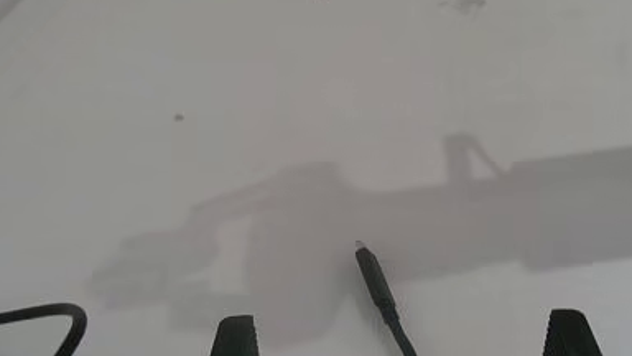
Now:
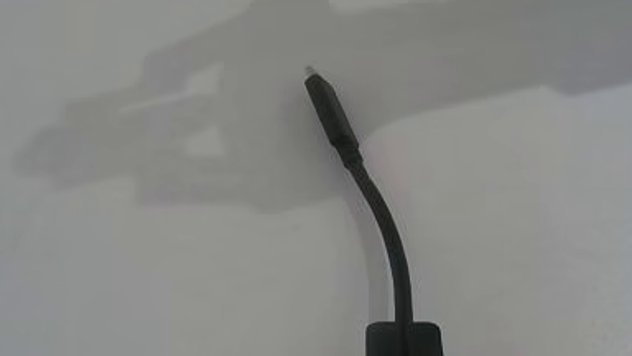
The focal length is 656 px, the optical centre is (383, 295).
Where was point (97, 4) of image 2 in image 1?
[177, 180]
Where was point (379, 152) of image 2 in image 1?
[399, 310]
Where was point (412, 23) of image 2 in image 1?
[426, 204]
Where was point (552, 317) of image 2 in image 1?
out of view
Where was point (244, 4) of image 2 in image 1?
[293, 183]
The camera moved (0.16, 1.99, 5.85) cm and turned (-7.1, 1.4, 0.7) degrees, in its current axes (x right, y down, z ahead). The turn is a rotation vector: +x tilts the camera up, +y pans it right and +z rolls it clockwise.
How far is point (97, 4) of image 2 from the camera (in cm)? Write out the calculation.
Match in image 1: (177, 180)
Lens distortion: small
Without the rotation = (177, 180) rotated by (7.1, -1.4, -0.7) degrees = (151, 95)
Shift in y = 95 - 4 = 91 px
Pixels from centre = 95 - 295 = -200 px
Depth = (focal length * move down - pixels from centre * move ahead) / shift = (656 * 1.99 - (-200) * 5.85) / 91 = (1305.44 - (-1170)) / 91 = 2475.44 / 91 = 27.2 cm
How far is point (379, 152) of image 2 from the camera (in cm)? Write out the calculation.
Match in image 1: (399, 310)
Lens distortion: small
Without the rotation = (399, 310) rotated by (7.1, -1.4, -0.7) degrees = (383, 228)
Shift in y = 228 - 152 = 76 px
Pixels from centre = 228 - 295 = -67 px
Depth = (focal length * move down - pixels from centre * move ahead) / shift = (656 * 1.99 - (-67) * 5.85) / 76 = (1305.44 - (-391.95)) / 76 = 1697.39 / 76 = 22.3 cm
